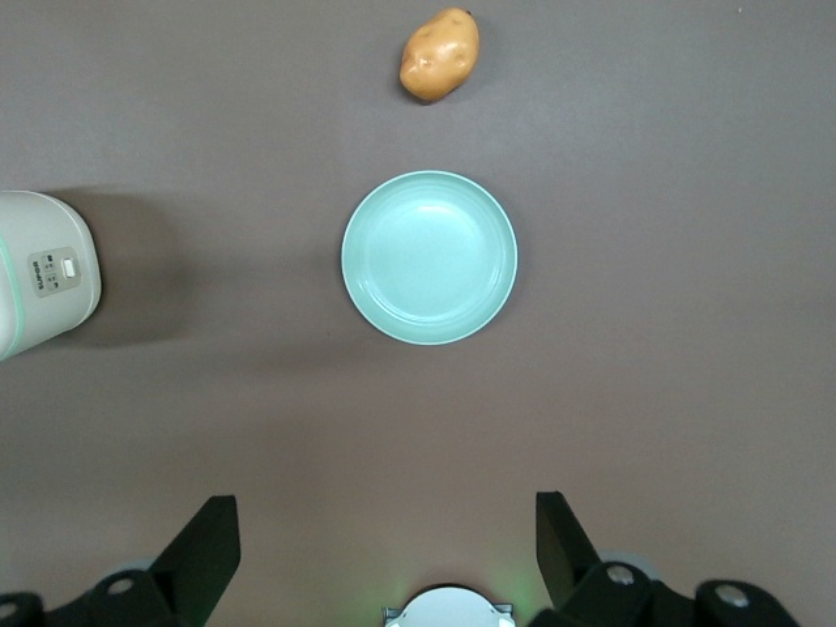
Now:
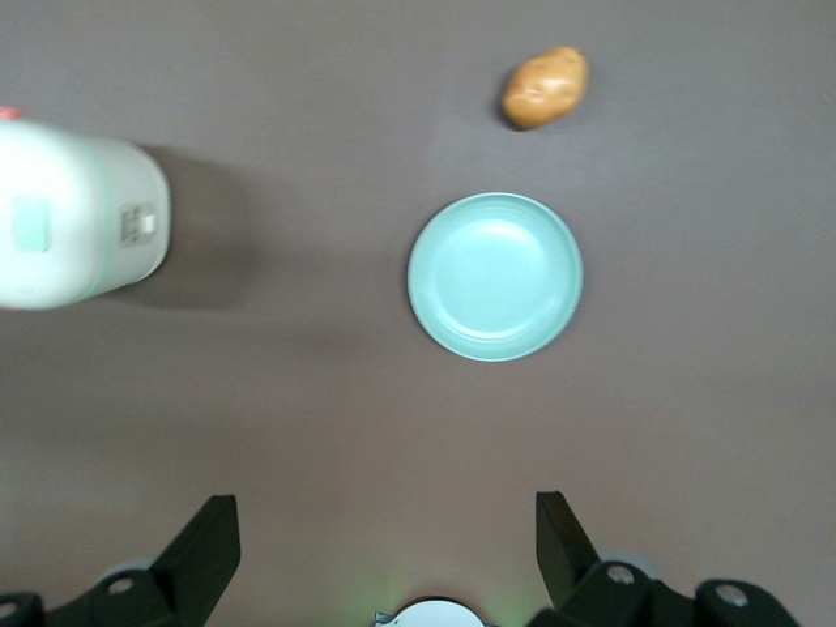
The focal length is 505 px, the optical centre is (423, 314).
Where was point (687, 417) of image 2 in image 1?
[657, 364]
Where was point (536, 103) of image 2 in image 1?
[432, 74]
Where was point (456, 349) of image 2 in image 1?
[406, 337]
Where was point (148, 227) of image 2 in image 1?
[70, 271]
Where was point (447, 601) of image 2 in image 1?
[453, 587]
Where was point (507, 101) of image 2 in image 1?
[405, 76]
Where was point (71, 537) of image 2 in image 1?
[74, 584]
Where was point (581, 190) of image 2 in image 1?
[502, 153]
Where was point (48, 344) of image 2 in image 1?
[10, 402]
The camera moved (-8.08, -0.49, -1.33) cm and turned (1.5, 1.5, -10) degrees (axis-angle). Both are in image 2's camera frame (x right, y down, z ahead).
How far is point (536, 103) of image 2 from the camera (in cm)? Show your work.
Same point in image 1: (432, 74)
Lens distortion: small
With the camera's turn undone = (432, 74) rotated by (-1.5, -1.5, 10) degrees = (459, 94)
Disparity in x = 459 - 536 = -77 px
Pixels from centre = 459 - 423 = 36 px
Depth = (focal length × move right - pixels from centre × move ahead) / disparity = (505 × (-8.08) - 36 × (-1.33)) / (-77) = (-4080.4 - (-47.88)) / (-77) = -4032.52 / (-77) = 52.4 cm
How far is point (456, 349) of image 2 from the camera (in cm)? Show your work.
Same point in image 1: (406, 337)
Lens distortion: small
With the camera's turn undone = (406, 337) rotated by (-1.5, -1.5, 10) degrees = (388, 346)
Disparity in x = 388 - 456 = -68 px
Pixels from centre = 388 - 423 = -35 px
Depth = (focal length × move right - pixels from centre × move ahead) / disparity = (505 × (-8.08) - (-35) × (-1.33)) / (-68) = (-4080.4 - 46.55) / (-68) = -4126.95 / (-68) = 60.7 cm
